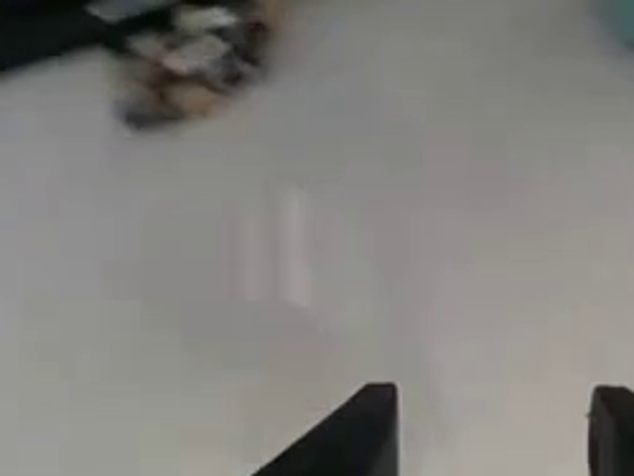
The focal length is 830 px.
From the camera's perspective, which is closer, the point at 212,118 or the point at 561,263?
the point at 561,263

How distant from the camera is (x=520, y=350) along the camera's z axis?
0.286 metres

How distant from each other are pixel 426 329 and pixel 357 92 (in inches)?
5.64

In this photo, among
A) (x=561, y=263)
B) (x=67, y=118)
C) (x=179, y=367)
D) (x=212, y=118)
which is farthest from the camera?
(x=67, y=118)

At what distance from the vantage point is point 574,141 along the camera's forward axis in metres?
0.338

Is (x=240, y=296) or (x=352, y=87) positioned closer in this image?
(x=240, y=296)

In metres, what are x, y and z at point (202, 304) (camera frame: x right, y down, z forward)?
(-0.047, 0.028, 0.351)

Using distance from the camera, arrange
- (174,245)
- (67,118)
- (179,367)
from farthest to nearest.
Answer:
(67,118)
(174,245)
(179,367)

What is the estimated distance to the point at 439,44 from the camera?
40.5cm

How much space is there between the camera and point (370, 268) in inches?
13.09

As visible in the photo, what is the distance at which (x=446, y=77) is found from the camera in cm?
38.8

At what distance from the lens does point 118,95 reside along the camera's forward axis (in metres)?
0.465

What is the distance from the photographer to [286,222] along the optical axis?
363 millimetres

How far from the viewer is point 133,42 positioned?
0.479 meters

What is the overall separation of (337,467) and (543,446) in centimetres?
20.3

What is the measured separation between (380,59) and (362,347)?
0.165 meters

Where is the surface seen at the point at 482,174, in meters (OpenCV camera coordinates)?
(0.070, -0.027, 0.344)

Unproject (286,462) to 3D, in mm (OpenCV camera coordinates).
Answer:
(-3, 22, 80)

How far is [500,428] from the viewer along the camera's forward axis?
10.67 inches

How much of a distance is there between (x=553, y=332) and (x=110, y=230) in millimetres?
216

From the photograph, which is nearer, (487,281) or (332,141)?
(487,281)

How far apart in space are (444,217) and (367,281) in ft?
0.136

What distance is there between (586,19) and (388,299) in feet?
0.564
